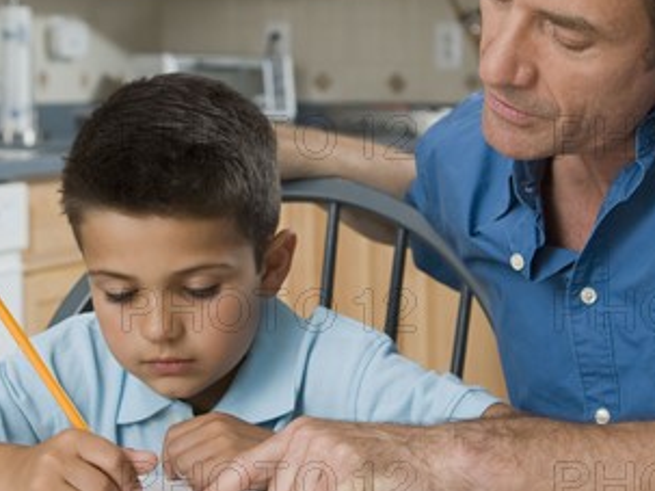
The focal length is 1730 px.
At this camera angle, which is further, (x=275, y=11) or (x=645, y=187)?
(x=275, y=11)

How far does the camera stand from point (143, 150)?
1374mm

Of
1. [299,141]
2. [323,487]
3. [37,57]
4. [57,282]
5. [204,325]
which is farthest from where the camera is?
[37,57]

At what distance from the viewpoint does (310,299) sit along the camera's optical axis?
154 inches

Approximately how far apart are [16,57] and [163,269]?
307 cm

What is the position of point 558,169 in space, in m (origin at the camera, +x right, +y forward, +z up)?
(0.22, 1.62, 0.07)

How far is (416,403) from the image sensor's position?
138 centimetres

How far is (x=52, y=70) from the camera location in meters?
4.73

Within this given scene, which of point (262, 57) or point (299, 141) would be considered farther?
point (262, 57)

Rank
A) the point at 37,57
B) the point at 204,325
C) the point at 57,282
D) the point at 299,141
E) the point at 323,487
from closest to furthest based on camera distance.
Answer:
the point at 323,487 → the point at 204,325 → the point at 299,141 → the point at 57,282 → the point at 37,57

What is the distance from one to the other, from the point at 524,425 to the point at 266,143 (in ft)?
1.38

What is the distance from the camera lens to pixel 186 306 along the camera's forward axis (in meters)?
1.36

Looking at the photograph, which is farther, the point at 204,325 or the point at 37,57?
the point at 37,57

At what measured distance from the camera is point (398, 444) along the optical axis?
1.13 metres

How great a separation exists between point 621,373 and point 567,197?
171 millimetres

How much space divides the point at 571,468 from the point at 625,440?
55 millimetres

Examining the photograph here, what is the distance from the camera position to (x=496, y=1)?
1426 mm

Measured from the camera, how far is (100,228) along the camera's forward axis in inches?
53.8

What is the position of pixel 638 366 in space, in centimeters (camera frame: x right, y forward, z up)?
(28, 155, -11)

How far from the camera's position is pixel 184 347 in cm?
133

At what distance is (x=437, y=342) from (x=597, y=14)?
9.06 ft

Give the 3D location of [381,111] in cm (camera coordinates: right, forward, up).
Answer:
(16, 504, 39)

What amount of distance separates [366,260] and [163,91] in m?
2.78
